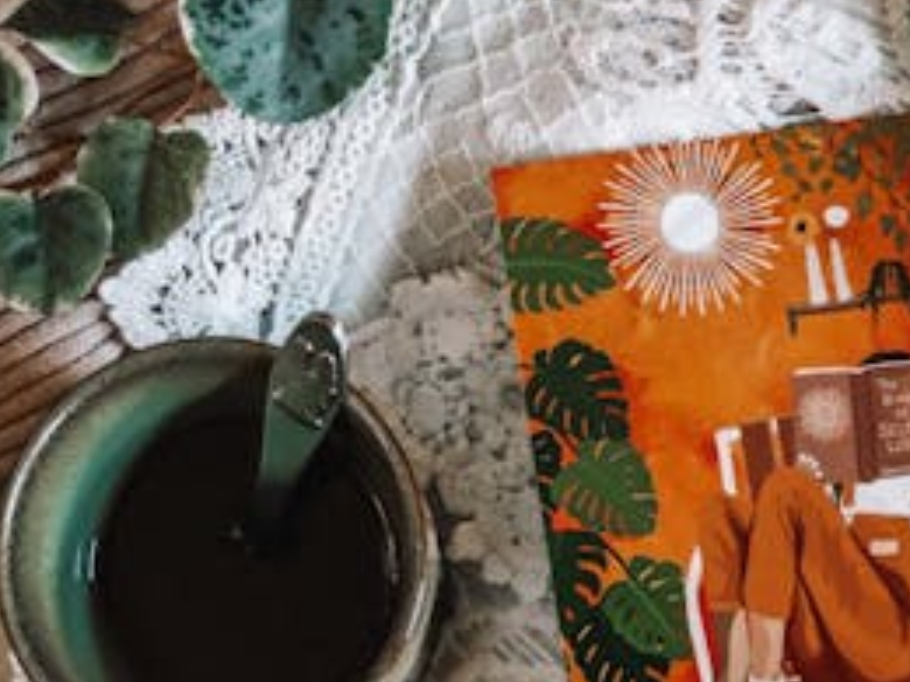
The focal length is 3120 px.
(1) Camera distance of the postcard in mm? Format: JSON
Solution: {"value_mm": 547}
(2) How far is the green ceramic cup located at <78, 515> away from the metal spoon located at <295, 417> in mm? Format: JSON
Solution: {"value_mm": 46}
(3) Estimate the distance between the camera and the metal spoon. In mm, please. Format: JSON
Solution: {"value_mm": 508}
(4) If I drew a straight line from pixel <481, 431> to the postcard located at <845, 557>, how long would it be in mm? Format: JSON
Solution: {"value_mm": 68}
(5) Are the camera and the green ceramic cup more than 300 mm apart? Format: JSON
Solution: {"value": true}
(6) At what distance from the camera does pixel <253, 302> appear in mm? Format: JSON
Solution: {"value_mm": 547}
